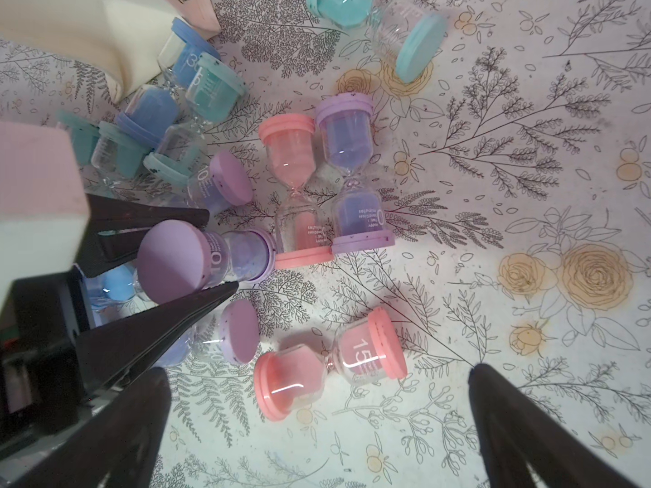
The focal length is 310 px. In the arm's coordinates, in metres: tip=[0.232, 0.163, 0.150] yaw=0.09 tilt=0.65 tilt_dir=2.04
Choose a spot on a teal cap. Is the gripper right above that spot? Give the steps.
Teal cap: at (424, 41)
Spot straight below the gripper: (365, 317)
Offset right in the picture ≈ 0.043 m
Offset up in the picture ≈ 0.169 m
Picture right, in the arm's axes = (cos(yaw), sin(yaw)) = (cos(0.09), sin(0.09)) = (0.996, 0.090)
Picture up, in the arm's axes = (-sin(yaw), cos(yaw)) = (-0.090, 0.996)
Move = offset right · picture right + offset up · picture up = 0.043 · (0.996, 0.090) + 0.169 · (-0.090, 0.996) = (0.028, 0.172) m
Target = tip + move = (0.232, 0.163) + (0.028, 0.172) = (0.260, 0.335) m
Distance to move = √(0.028² + 0.172²) = 0.174 m
Lined up (within 0.02 m)? 0.174 ≥ 0.02, so no
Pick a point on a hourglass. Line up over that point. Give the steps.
Hourglass: at (288, 130)
Spot straight below the gripper: (365, 317)
Offset right in the picture ≈ -0.053 m
Offset up in the picture ≈ 0.123 m
Picture right, in the arm's axes = (cos(yaw), sin(yaw)) = (cos(0.09), sin(0.09)) = (0.996, 0.090)
Picture up, in the arm's axes = (-sin(yaw), cos(yaw)) = (-0.090, 0.996)
Move = offset right · picture right + offset up · picture up = -0.053 · (0.996, 0.090) + 0.123 · (-0.090, 0.996) = (-0.064, 0.118) m
Target = tip + move = (0.232, 0.163) + (-0.064, 0.118) = (0.168, 0.281) m
Distance to move = √((-0.064)² + 0.118²) = 0.134 m
Already lined up (within 0.02 m)? 0.134 ≥ 0.02, so no
